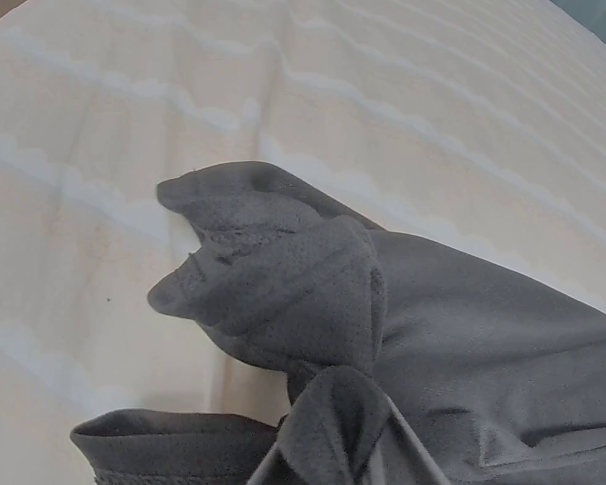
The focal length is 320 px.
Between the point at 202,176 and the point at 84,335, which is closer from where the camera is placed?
the point at 84,335

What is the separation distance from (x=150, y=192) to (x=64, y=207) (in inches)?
1.65

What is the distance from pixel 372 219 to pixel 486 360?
9.0cm

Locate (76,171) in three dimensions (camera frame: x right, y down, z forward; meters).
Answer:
(-0.112, -0.034, 0.138)

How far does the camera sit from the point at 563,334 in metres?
0.140

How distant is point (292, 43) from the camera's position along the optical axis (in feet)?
0.703

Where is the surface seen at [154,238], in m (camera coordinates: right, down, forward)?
(-0.064, -0.002, 0.132)

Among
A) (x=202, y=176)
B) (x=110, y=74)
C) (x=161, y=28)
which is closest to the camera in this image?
(x=202, y=176)

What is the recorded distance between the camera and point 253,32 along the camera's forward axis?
0.211 m

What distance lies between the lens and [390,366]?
0.391 feet

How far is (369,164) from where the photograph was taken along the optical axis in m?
0.176

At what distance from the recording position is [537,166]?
0.216 m

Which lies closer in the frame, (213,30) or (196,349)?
(196,349)

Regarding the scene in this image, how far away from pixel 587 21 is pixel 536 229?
1570 millimetres

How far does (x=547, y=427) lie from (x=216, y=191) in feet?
0.654

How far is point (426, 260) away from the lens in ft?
0.465

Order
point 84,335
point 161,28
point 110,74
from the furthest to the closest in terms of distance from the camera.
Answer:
point 161,28 → point 110,74 → point 84,335

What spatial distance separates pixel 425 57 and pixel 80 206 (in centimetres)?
28.7

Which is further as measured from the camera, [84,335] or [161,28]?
[161,28]

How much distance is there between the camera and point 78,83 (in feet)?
0.530

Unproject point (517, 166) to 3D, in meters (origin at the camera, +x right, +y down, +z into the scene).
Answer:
(0.166, -0.059, 0.209)

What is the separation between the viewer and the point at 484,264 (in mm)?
149

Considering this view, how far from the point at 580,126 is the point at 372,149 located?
0.316 metres
